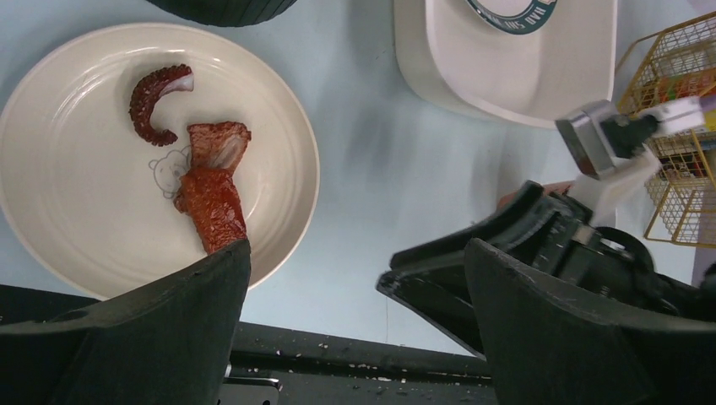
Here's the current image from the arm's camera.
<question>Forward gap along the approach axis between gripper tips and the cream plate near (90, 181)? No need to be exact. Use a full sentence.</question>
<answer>The cream plate near (90, 181) lies ahead of the gripper tips, along the gripper axis, by 4 in.</answer>
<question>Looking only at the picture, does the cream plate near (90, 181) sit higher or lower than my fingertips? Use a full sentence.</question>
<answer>The cream plate near (90, 181) is higher in the picture.</answer>
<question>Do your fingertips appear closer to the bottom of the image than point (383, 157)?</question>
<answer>Yes.</answer>
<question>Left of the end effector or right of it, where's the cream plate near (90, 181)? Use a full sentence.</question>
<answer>In this image, the cream plate near (90, 181) sits on the gripper's left.</answer>
